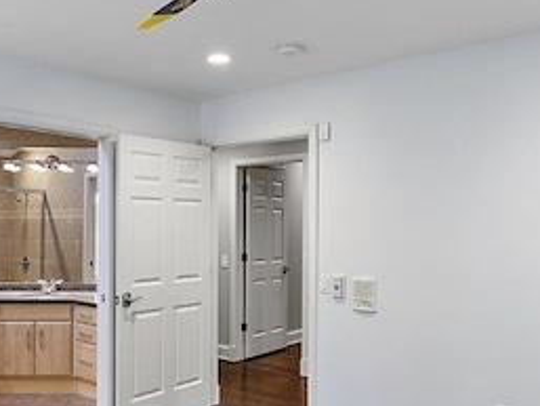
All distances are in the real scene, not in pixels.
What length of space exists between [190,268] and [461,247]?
1932 millimetres

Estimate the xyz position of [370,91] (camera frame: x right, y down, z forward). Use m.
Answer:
(0.62, -0.70, 3.80)

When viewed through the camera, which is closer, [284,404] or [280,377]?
[284,404]

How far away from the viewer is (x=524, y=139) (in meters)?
3.28

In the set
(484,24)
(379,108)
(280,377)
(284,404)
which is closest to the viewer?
(484,24)

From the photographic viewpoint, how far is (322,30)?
3.09 metres

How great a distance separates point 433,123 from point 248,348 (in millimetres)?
3480

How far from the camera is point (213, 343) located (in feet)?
14.7

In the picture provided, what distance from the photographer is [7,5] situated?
2538 millimetres

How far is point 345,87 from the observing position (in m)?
3.90

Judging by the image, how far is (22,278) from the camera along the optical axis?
5449 mm

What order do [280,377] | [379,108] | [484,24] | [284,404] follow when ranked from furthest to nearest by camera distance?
[280,377] → [284,404] → [379,108] → [484,24]

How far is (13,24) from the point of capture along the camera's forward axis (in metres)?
2.77

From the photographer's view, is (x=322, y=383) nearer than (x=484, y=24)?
No

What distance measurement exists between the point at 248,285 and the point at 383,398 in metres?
2.66

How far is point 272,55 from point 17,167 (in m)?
3.33

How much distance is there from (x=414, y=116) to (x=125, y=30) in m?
1.81

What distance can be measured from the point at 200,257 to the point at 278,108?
1276mm

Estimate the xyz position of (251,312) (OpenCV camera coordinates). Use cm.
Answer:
(-23, 120, 615)

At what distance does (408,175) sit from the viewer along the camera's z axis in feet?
11.9

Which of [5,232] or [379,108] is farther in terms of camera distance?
[5,232]

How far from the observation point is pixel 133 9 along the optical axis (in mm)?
2671

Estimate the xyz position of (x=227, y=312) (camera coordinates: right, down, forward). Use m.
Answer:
(-0.48, 1.19, 6.09)
